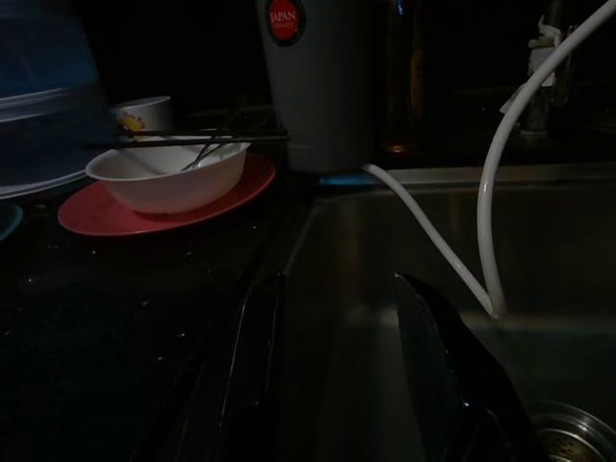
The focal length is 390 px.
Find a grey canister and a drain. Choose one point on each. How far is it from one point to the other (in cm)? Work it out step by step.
Grey canister: at (318, 40), depth ≈ 37.7 cm
Drain: at (572, 435), depth ≈ 39.1 cm
Difference in the image plane ≈ 47.0 cm
Depth difference = 39.1 - 37.7 = 1.4 cm
Total distance = √(difference in the image plane² + depth difference²) = √(47.0² + 1.4²) = 47.0 cm
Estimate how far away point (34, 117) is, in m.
0.459
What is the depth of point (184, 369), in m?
0.204
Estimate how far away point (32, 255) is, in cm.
34.2
